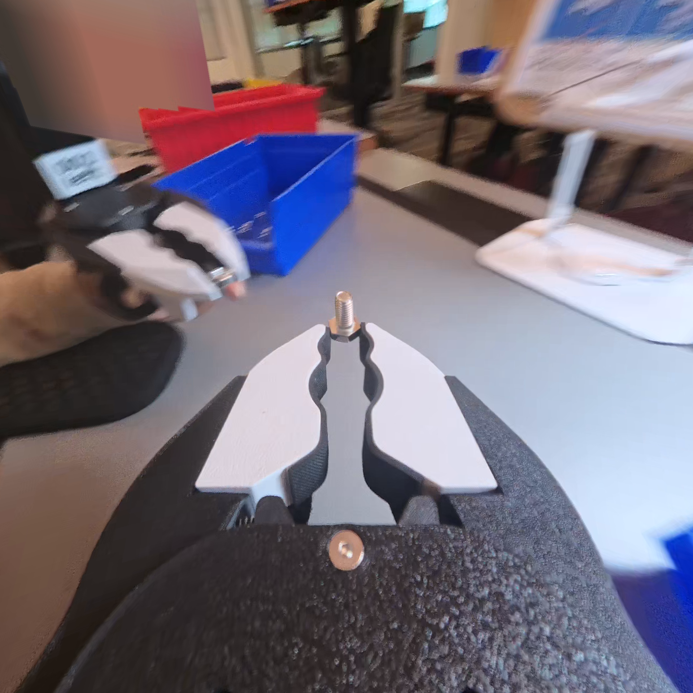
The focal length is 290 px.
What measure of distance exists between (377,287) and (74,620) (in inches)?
13.90

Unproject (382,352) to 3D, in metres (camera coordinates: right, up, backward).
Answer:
(0.013, -0.002, -0.107)

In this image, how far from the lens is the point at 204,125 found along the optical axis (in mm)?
634

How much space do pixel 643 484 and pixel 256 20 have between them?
7081 mm

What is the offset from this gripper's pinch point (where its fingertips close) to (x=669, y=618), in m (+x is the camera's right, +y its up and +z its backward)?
(0.172, -0.153, -0.010)

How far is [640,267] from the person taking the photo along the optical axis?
0.340 meters

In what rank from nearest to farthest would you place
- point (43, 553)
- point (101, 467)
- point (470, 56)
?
point (43, 553) → point (101, 467) → point (470, 56)

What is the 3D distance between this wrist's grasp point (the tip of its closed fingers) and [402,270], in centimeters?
27.2

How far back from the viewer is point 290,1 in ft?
7.942

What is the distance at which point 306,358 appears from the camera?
0.340ft

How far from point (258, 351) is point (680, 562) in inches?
12.88

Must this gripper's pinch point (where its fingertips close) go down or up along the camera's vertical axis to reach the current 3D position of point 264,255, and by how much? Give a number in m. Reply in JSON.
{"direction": "up", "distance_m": 0.108}

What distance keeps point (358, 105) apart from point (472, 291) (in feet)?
11.627

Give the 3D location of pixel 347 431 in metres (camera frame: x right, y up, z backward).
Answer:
(0.000, -0.070, -0.241)

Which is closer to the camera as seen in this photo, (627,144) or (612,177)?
(612,177)

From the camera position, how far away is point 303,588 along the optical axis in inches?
1.78

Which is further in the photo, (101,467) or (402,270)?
(402,270)

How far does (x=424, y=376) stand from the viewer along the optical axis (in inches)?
3.74

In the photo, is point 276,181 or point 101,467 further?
point 276,181

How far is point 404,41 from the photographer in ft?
15.526

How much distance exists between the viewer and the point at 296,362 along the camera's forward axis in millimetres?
102

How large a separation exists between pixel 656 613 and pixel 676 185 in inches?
124.70

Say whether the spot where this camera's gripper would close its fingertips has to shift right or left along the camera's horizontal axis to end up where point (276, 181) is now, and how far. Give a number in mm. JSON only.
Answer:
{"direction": "left", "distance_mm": 142}

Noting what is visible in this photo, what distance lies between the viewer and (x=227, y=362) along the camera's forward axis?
302 mm

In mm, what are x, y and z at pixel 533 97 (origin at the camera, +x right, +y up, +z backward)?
(184, 245, -287)

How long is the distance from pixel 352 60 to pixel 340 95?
419 mm

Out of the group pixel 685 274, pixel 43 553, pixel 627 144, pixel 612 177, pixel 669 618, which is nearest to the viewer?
pixel 669 618
